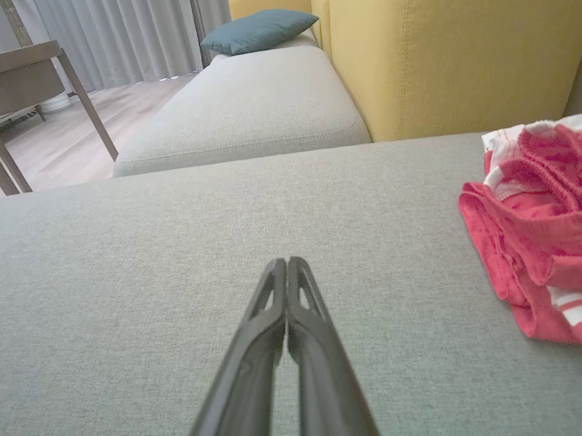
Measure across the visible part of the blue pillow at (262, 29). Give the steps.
True span ≈ 52.9 cm
Edges: (209, 48), (309, 14)
Span in pixels = √((309 − 209)² + (48 − 14)²) = 106 px
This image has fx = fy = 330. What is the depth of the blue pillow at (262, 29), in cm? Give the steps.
Distance from the camera = focal length × true span / span in pixels = 330 × 52.9 / 106 = 164.7 cm
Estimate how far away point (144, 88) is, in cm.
324.1
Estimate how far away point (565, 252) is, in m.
0.179
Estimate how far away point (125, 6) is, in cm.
314.5
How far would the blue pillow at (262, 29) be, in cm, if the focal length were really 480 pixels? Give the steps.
Distance from the camera = focal length × true span / span in pixels = 480 × 52.9 / 106 = 239.5 cm
